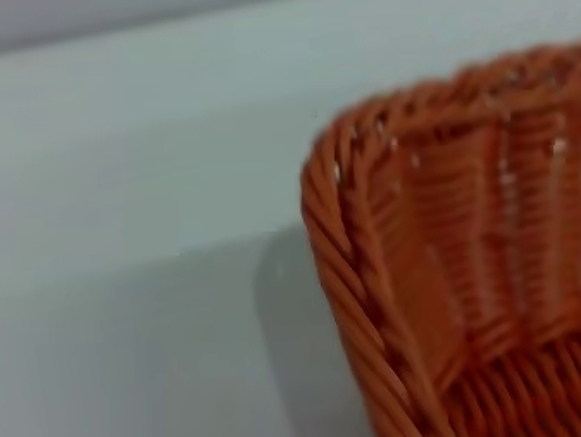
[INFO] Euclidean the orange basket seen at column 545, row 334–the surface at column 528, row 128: 7.3 cm
